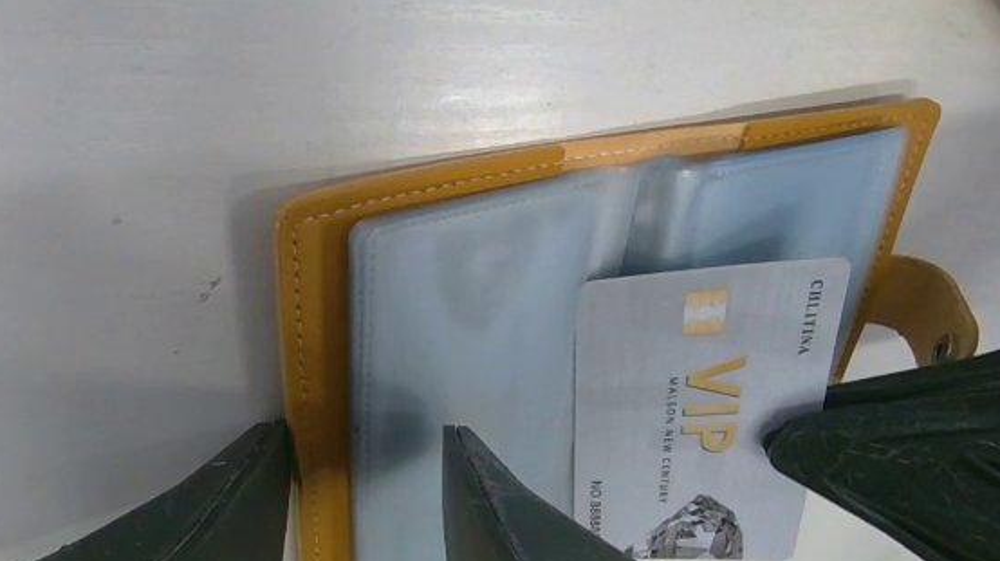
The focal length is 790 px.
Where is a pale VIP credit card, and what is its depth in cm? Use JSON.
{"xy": [706, 341], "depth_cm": 16.4}
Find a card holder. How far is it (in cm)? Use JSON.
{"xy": [472, 267], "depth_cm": 14.1}
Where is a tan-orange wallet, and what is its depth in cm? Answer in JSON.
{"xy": [912, 296], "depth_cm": 20.1}
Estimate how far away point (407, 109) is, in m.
0.13
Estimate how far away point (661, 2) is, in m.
0.14
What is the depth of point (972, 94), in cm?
19.3
